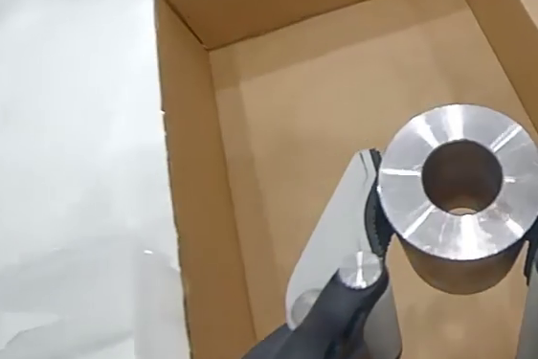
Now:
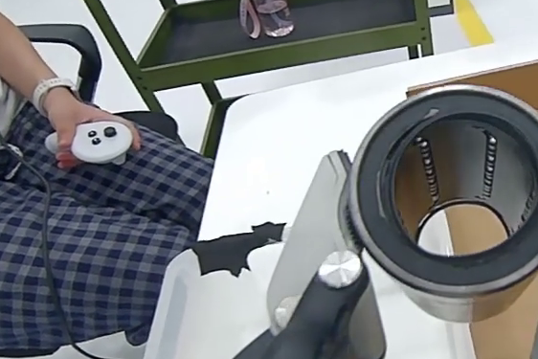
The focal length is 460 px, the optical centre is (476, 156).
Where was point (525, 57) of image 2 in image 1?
out of view
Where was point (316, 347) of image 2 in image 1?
on the gripper
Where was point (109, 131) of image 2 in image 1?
out of view
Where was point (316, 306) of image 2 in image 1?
on the gripper
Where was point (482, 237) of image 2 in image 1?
[294, 217]
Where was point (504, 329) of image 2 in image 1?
out of view
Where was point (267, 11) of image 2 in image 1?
out of view
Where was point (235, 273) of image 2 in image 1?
out of view
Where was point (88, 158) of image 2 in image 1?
out of view
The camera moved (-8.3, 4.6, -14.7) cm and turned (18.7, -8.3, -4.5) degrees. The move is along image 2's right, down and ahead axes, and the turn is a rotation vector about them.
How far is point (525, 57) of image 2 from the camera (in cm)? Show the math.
Same point in image 1: out of view, so can't triangulate
Estimated depth: about 64.1 cm
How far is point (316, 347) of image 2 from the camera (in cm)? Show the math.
Same point in image 1: it moves with the camera, so can't triangulate
Estimated depth: about 7.5 cm
